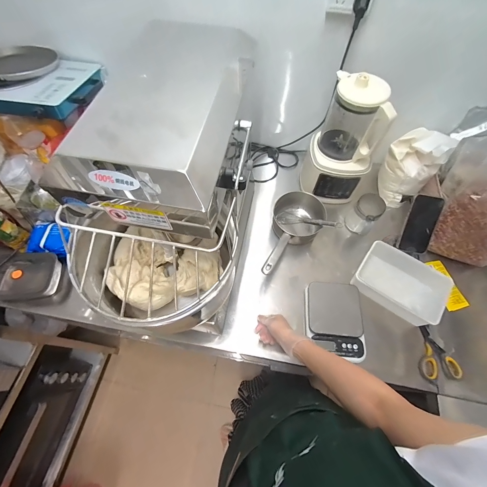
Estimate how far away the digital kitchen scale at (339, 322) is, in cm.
66.5
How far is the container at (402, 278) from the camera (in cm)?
68.8
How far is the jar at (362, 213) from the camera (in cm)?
78.3
